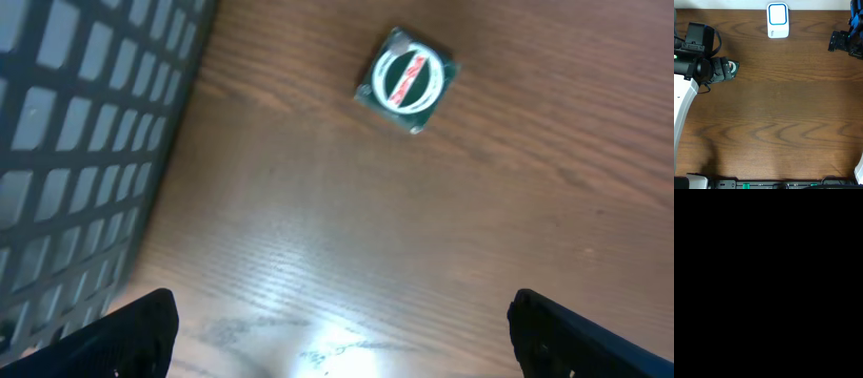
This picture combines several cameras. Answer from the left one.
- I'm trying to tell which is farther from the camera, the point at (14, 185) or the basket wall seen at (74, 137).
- The basket wall seen at (74, 137).
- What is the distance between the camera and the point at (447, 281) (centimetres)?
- 31.2 centimetres.
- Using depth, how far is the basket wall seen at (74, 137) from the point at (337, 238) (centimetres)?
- 20.5 centimetres.
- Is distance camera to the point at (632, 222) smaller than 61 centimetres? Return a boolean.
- True
